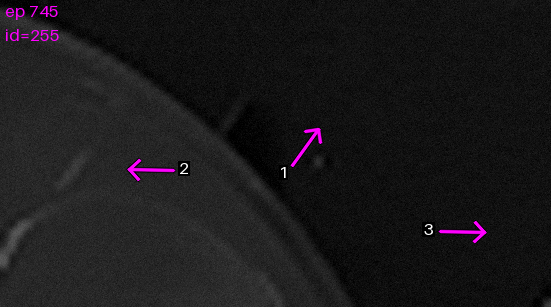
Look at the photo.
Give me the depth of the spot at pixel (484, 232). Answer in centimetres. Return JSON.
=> {"answer_cm": 38.5}
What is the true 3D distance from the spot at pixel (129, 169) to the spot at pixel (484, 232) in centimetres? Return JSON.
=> {"answer_cm": 26.1}
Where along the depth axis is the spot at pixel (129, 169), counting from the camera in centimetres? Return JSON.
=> {"answer_cm": 17.3}
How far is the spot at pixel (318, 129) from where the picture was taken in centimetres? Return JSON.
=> {"answer_cm": 43.3}
